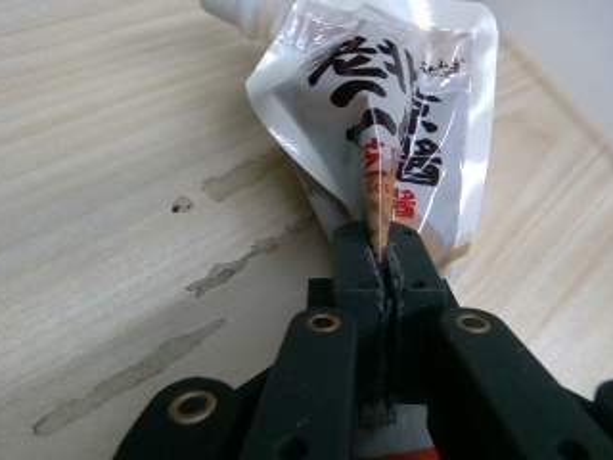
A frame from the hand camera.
Determine whether the spot at pixel (106, 390) or the spot at pixel (181, 100) is closer to the camera. The spot at pixel (106, 390).
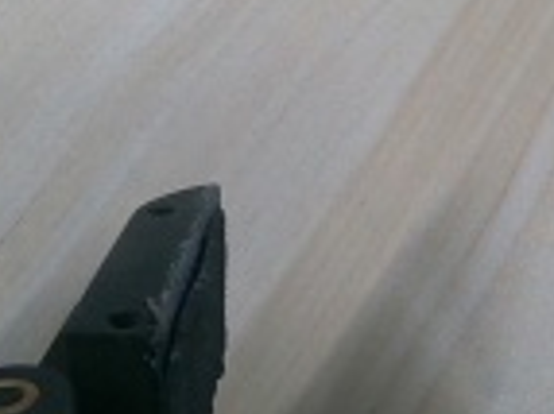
Determine whether the spot at pixel (21, 408) or the spot at pixel (536, 29) is closer to the camera. The spot at pixel (21, 408).
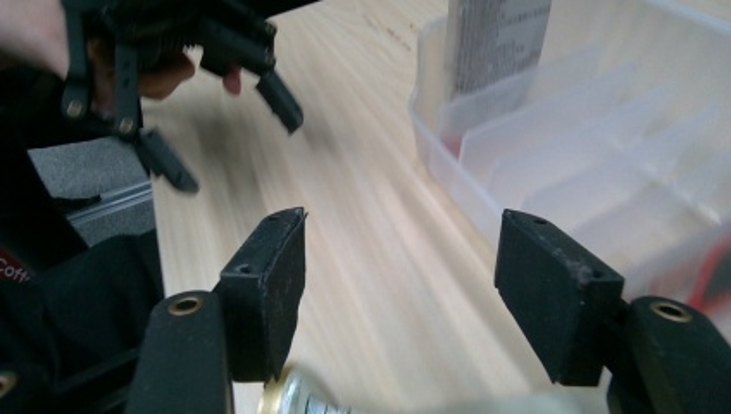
Determine whether the spot at pixel (509, 240) or the spot at pixel (162, 242) is closer to the camera. The spot at pixel (509, 240).
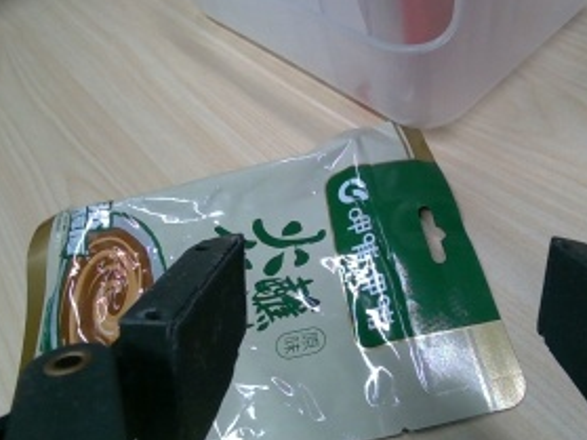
Determine whether the spot at pixel (194, 382) or the spot at pixel (154, 260) is closer to the camera. The spot at pixel (194, 382).
